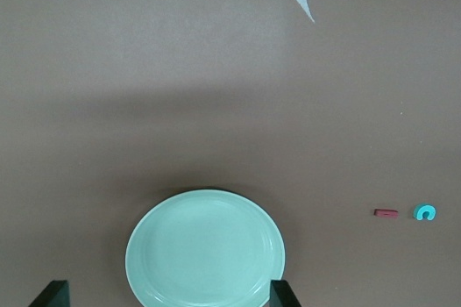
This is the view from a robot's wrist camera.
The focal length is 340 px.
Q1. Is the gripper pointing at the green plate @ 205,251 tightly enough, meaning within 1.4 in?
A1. no

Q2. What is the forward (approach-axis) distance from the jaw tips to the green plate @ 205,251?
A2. 0.266 m

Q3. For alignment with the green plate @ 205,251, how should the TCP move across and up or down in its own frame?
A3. 0.027 m to the right, 0.080 m down

